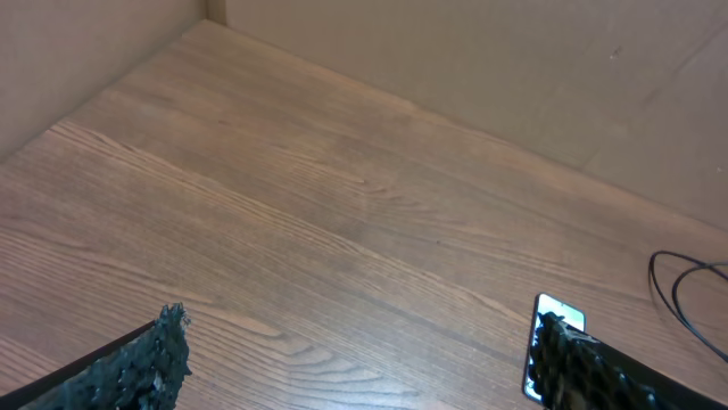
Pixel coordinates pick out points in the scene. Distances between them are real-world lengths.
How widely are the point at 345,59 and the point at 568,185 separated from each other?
0.521m

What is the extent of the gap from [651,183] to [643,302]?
274 mm

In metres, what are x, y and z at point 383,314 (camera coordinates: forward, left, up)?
(0.499, -0.025, -0.147)

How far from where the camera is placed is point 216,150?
1.972 ft

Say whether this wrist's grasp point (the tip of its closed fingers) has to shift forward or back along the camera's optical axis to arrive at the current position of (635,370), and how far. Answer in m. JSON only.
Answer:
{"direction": "back", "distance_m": 0.029}

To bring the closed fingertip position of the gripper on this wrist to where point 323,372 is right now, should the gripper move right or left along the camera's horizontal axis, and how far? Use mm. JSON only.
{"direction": "left", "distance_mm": 49}

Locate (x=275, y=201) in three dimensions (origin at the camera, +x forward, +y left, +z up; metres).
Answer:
(0.568, 0.137, 0.007)

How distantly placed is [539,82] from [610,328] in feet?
1.419

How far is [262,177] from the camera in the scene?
589 mm

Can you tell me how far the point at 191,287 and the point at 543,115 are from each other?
679 millimetres

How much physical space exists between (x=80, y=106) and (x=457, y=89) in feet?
2.193

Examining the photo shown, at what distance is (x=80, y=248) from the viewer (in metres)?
0.467

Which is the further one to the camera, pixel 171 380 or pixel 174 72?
pixel 174 72

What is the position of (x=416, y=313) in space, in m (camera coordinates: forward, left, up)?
(0.510, -0.072, -0.149)

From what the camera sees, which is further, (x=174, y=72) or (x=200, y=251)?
(x=174, y=72)

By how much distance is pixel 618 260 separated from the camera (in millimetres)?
647

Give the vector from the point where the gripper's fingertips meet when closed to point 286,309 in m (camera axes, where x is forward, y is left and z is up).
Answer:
(0.381, 0.101, -0.100)

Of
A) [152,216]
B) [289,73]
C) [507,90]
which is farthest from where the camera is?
[289,73]

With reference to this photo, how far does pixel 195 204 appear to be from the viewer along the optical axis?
537 millimetres

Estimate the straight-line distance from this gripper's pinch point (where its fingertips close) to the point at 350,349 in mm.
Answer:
398

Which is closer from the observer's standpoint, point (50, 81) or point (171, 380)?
point (171, 380)

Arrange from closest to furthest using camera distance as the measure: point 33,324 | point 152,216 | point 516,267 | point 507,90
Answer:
point 33,324, point 152,216, point 516,267, point 507,90

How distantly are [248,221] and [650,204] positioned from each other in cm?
79.1

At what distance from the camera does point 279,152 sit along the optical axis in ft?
2.057

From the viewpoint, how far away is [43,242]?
0.463 metres

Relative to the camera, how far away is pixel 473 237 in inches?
24.01

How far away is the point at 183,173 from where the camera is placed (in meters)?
0.563
